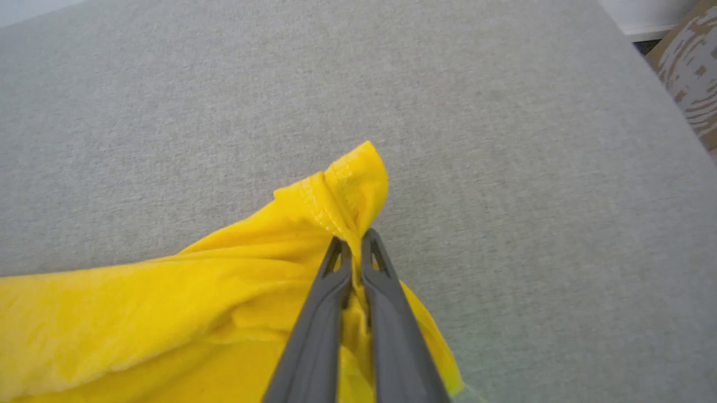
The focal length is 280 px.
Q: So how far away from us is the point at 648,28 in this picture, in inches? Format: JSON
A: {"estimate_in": 21.6}
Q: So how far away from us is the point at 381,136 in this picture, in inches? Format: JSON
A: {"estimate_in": 6.3}
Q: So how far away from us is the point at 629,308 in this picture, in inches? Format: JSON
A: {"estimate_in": 5.0}
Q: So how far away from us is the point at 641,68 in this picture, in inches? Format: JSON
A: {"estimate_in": 7.1}
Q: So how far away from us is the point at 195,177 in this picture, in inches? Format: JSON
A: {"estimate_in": 6.1}
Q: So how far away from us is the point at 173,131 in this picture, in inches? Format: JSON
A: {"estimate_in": 6.6}
